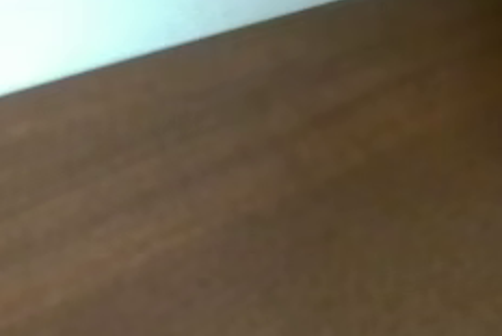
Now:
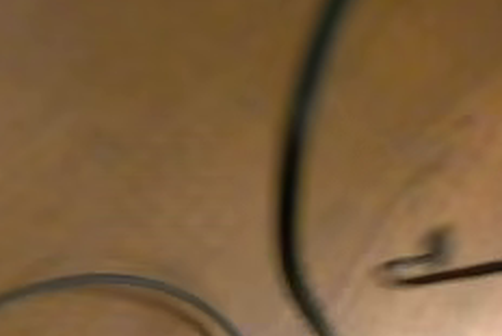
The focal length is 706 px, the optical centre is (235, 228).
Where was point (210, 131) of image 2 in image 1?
out of view
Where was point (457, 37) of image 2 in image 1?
out of view
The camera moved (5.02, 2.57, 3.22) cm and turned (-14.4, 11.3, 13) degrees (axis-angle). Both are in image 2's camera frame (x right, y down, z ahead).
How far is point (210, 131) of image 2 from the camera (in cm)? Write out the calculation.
Match in image 1: out of view, so can't triangulate
Depth ≈ 39.6 cm
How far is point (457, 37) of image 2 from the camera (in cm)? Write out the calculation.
Match in image 1: out of view, so can't triangulate
Depth ≈ 50.0 cm
